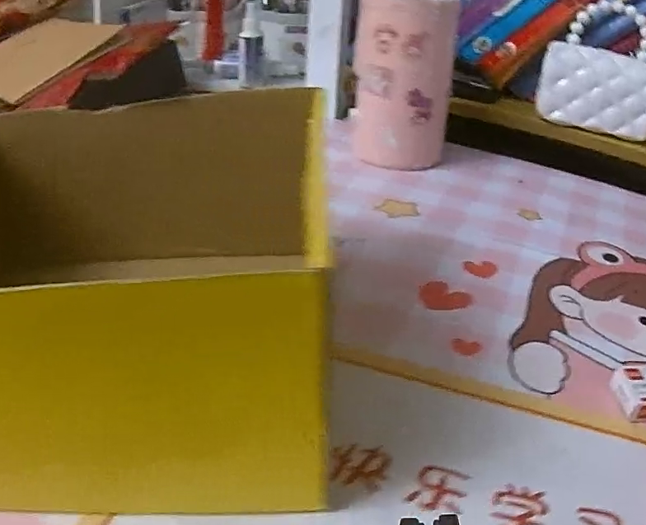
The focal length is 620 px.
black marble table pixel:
not found
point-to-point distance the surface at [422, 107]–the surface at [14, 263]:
0.359 meters
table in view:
yes
